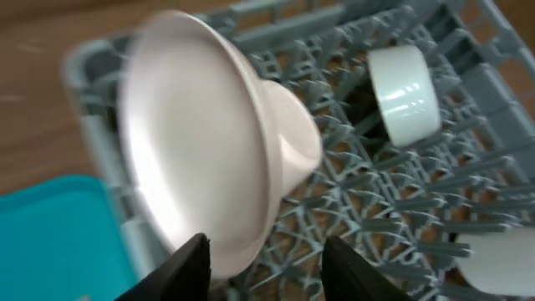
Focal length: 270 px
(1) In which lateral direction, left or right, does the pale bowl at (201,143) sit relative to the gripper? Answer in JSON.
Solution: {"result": "left"}
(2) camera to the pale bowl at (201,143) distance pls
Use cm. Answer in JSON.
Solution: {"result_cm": 19.6}
